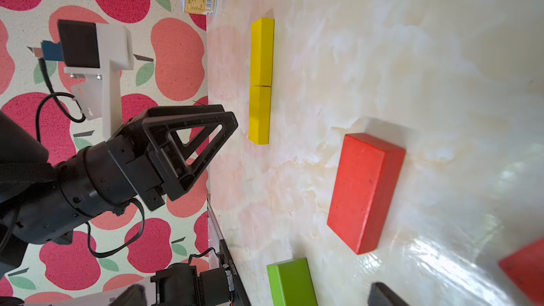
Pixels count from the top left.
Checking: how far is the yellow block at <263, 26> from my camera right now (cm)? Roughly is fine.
approx. 23 cm

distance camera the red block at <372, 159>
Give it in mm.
approx. 120 mm

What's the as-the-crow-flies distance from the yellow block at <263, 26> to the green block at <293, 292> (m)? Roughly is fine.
approx. 0.23 m

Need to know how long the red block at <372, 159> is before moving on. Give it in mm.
approx. 60 mm

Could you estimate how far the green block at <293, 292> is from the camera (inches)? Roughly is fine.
approx. 8 in

